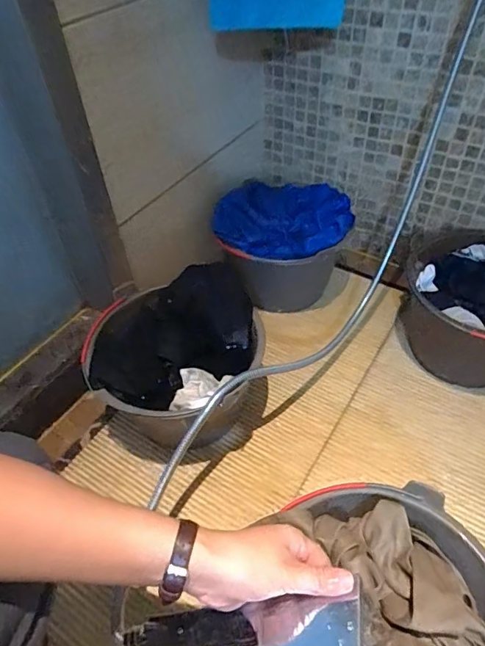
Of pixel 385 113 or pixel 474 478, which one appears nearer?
pixel 474 478

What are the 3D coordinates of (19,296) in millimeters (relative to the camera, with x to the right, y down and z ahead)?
(-371, -45, 766)

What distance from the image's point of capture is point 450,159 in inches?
32.83

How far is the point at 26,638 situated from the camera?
1.310 ft

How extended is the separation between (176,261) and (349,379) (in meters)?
0.397

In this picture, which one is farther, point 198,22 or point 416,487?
point 198,22

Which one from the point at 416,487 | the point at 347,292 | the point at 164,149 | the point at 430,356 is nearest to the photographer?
the point at 416,487

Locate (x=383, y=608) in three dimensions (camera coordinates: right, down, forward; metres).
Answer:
(0.144, 0.290, 0.467)

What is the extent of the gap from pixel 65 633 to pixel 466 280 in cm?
81.1

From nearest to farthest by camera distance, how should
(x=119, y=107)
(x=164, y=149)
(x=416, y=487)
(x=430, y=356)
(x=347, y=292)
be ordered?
(x=416, y=487) → (x=119, y=107) → (x=164, y=149) → (x=430, y=356) → (x=347, y=292)

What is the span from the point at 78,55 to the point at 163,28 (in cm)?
14.6

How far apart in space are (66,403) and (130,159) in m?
0.432

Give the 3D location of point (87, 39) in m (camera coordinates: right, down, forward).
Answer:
(-0.184, -0.338, 0.549)

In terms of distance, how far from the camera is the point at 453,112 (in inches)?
30.44

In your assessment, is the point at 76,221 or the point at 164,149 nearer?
the point at 76,221

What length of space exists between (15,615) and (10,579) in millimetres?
80

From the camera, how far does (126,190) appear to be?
72.3cm

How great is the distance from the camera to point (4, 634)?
0.378 metres

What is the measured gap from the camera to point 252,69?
2.787 feet

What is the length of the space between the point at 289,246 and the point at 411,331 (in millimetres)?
282

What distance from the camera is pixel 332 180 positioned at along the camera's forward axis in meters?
1.002

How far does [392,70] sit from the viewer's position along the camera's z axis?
0.777 meters

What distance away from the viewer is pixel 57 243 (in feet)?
2.314
